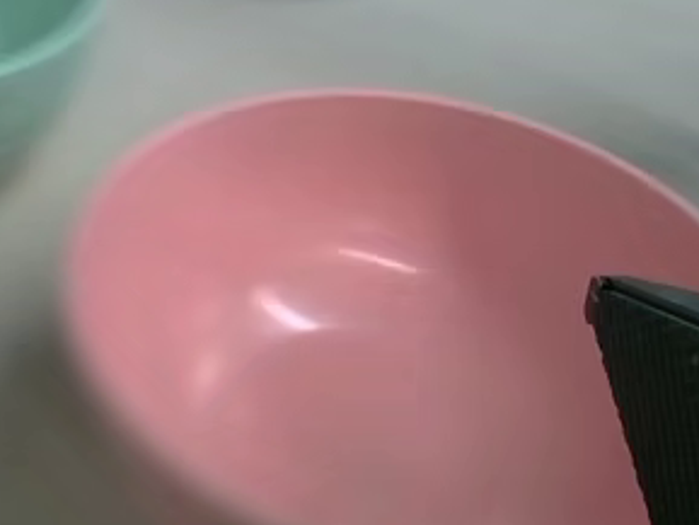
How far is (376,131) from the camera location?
0.249 meters

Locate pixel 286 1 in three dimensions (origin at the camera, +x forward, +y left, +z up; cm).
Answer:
(40.4, 2.7, 11.1)

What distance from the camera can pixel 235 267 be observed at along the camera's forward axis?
0.800ft

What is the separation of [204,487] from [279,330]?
4.22 inches

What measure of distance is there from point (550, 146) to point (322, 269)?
0.065 meters

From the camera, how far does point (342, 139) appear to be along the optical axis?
24.8cm

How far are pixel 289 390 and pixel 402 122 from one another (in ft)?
0.241

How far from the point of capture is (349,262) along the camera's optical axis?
0.859ft

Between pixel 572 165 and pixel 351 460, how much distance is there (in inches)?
3.45

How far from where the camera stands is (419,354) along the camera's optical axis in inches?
9.63

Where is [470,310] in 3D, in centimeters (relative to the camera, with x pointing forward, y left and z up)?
(25.2, -2.9, -1.2)

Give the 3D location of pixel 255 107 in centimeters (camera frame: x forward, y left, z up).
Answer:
(23.3, 2.3, 3.8)

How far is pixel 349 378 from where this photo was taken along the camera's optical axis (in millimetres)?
239

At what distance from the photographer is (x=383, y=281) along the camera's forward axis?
0.258 meters

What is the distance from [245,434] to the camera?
0.221 metres

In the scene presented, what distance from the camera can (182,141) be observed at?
0.221 m
